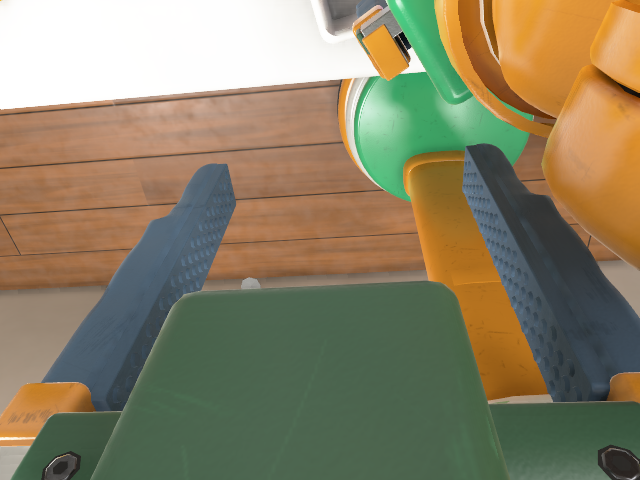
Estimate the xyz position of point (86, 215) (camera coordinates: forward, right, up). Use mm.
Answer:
(1338, -659, 69)

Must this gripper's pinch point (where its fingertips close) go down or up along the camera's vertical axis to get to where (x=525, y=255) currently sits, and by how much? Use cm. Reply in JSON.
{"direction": "down", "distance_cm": 2.6}

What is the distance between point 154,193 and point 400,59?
122.3 cm

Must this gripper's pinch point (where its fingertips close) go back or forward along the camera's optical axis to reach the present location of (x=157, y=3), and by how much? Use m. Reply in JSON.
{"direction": "forward", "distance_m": 0.162}

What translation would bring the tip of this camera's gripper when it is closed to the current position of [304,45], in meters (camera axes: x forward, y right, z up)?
(0.172, -0.020, 0.116)

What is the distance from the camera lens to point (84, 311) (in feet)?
4.524

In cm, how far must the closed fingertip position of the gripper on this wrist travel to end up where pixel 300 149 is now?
105.0

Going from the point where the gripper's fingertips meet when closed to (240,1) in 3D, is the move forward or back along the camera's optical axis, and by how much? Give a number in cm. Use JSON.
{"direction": "forward", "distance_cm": 15.8}

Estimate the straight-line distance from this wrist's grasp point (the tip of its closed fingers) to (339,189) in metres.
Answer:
1.091

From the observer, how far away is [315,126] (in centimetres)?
116.0

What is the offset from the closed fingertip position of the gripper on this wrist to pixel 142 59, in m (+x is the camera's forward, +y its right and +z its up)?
(0.183, -0.140, 0.111)

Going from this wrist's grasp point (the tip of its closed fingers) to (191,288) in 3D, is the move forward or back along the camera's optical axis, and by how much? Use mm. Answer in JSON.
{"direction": "back", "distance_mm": 42}

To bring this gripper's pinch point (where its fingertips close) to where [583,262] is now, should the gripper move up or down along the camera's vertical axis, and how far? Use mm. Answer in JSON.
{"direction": "down", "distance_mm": 27}

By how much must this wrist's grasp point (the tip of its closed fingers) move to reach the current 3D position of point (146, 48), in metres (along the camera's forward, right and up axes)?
(0.179, -0.135, 0.117)

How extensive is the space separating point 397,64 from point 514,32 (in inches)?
3.27

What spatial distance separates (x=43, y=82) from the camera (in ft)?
1.192

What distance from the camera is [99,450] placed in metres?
0.062

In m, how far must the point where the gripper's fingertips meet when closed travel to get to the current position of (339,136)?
1.031

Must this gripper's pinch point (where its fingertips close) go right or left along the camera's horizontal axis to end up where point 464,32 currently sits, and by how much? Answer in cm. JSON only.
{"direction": "right", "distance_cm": 2.3}

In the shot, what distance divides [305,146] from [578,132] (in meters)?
1.160
